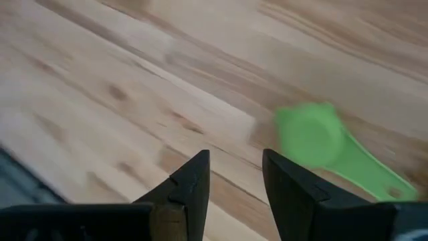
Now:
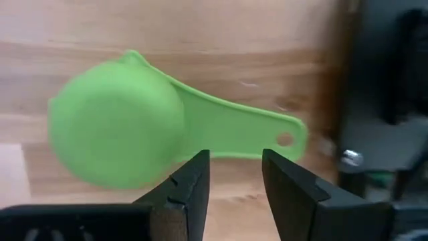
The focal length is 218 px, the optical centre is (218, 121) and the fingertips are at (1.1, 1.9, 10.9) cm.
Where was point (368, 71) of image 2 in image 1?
out of view
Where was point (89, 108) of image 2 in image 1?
[303, 123]
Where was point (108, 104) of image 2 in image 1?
[312, 125]
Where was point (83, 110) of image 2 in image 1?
[300, 122]
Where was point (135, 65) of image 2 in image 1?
[329, 112]
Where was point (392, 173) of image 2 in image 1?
out of view
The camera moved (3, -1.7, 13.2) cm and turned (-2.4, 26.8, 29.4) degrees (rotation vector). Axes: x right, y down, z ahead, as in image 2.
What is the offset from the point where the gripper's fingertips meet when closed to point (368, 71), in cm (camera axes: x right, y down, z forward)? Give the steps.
In image 1: out of view, so can't triangulate
Estimated depth ≈ 12.2 cm
Right of the camera = (x - centre x) * depth / focal length = (368 - 218) * 12.2 / 218 = 8.4 cm
Down from the camera = (y - centre y) * depth / focal length = (71 - 121) * 12.2 / 218 = -2.8 cm
From the fingertips = (right, down, depth) - fingertips = (8.4, -2.8, 12.2) - (1.1, 1.9, 10.9) = (7.3, -4.7, 1.3) cm
Between the fingers? no
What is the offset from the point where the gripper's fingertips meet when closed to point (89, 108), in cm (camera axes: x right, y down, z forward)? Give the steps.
In image 1: (303, 123)
Lens distortion: small
With the camera's turn undone = (303, 123) rotated by (2.4, -26.8, -29.4) degrees = (190, 100)
Shift in x = 190 - 89 = 101 px
Pixels from centre = 190 - 218 = -28 px
Depth = (focal length * move right - pixels from centre * move ahead) / shift = (218 * 3 - (-28) * 13.2) / 101 = (654 - (-369.6)) / 101 = 1023.6 / 101 = 10.1 cm
Right of the camera = (x - centre x) * depth / focal length = (89 - 218) * 10.1 / 218 = -6.0 cm
Down from the camera = (y - centre y) * depth / focal length = (108 - 121) * 10.1 / 218 = -0.6 cm
From the fingertips = (right, down, depth) - fingertips = (-6.0, -0.6, 10.1) - (1.1, 1.9, 10.9) = (-7.1, -2.5, -0.8) cm
Between the fingers? no
